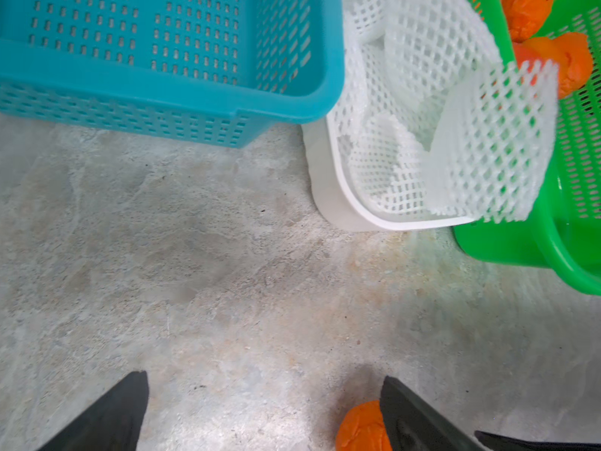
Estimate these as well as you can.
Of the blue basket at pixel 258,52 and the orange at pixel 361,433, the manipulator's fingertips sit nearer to the orange.
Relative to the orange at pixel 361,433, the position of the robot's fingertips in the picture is higher.
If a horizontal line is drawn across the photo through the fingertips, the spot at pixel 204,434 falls below it.
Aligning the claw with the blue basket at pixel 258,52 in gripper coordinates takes 8 mm to the left and 124 mm up.
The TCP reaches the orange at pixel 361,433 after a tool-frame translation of 73 mm to the right, 125 mm down and 46 mm forward.
